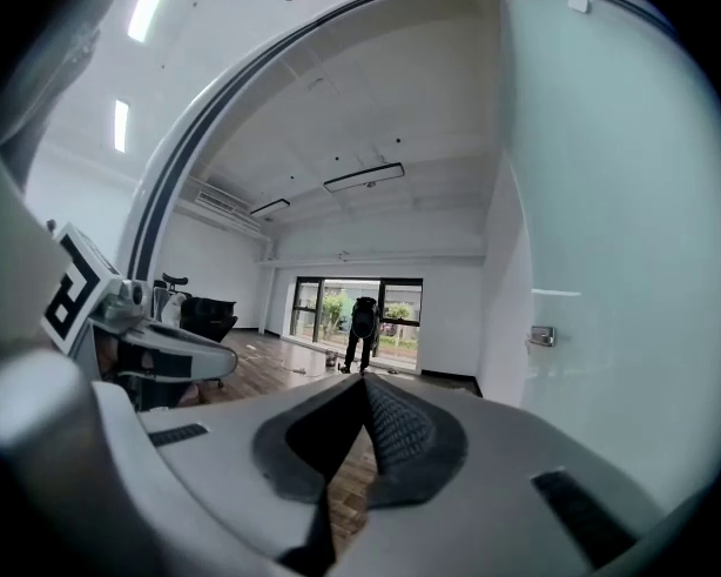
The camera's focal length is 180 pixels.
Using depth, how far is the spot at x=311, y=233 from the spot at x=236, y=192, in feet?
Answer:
Around 6.8 ft.
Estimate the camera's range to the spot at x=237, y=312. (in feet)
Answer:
Around 14.1 ft.
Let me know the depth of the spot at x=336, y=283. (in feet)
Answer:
Around 13.7 ft.
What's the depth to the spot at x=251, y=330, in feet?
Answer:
Around 15.1 ft.
